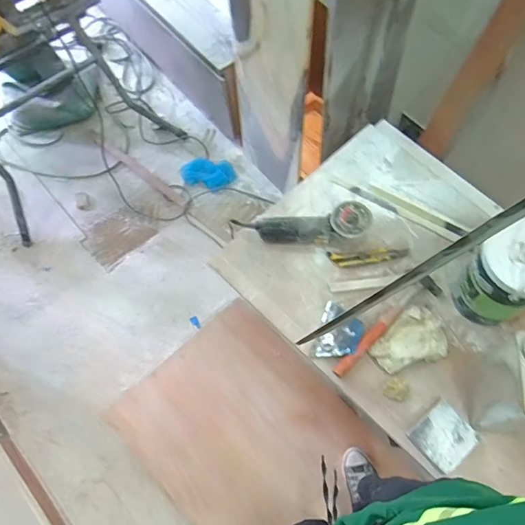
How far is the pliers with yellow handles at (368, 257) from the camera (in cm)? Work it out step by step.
Edge pixels: (328, 259), (409, 254)
Actual span ~ 19.8 cm
Span in the image = sqrt((409 - 328)**2 + (259 - 254)**2) = 81 px
Focal length ~ 420 px
Depth = focal length * actual span / span in the image = 420 * 19.8 / 81 = 102.7 cm
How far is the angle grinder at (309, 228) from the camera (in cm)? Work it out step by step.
Edge pixels: (233, 225), (364, 205)
Actual span ~ 31.9 cm
Span in the image = sqrt((364 - 233)**2 + (225 - 205)**2) = 133 px
Depth = focal length * actual span / span in the image = 420 * 31.9 / 133 = 100.7 cm
